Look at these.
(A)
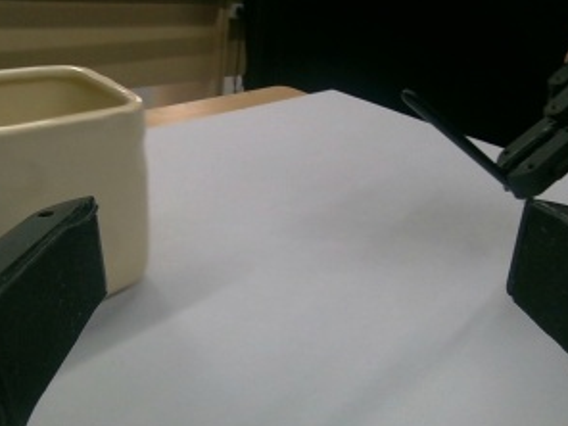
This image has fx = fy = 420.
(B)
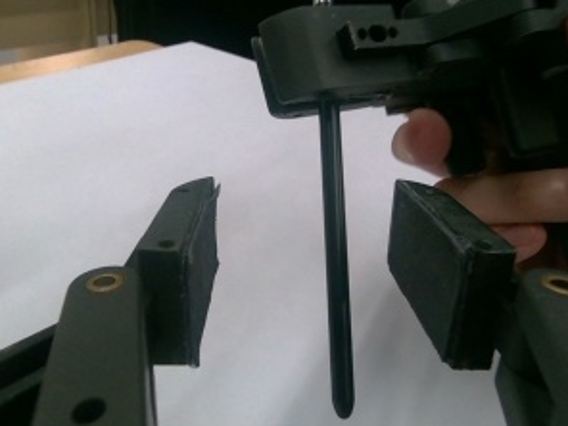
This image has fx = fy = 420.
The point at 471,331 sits 7.9 cm from the camera.
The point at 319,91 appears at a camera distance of 10.7 cm.
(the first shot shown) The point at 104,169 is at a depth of 18.5 cm.
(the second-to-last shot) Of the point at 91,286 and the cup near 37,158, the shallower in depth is the point at 91,286.
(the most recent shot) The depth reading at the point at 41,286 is 20.0 cm.
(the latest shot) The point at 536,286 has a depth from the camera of 7.0 cm.
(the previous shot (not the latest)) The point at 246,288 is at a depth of 25.5 cm.
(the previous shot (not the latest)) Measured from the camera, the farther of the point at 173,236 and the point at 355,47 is the point at 355,47.
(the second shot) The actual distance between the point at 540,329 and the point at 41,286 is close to 21.0 cm.
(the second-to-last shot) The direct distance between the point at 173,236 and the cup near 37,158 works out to 13.6 cm.
